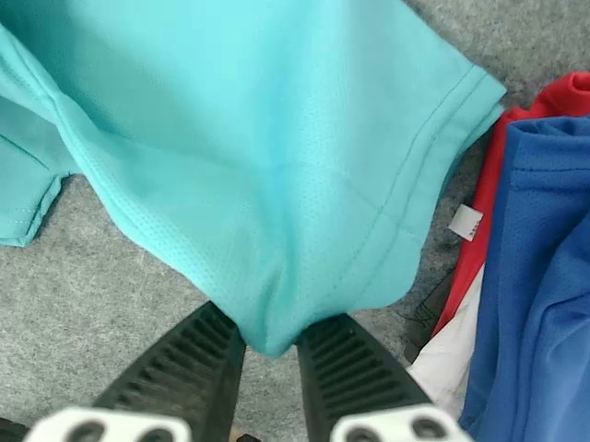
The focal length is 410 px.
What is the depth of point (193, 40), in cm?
17.3
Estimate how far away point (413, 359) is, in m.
0.24
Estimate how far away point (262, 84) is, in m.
0.17
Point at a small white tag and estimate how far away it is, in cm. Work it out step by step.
Pixel: (464, 225)
Edges: (459, 235), (472, 208)
Size in pixels = sqrt((472 - 459)**2 + (235 - 208)**2) = 30 px
True size ~ 1.4 cm
Depth = focal length * true size / size in pixels = 410 * 1.4 / 30 = 19.1 cm
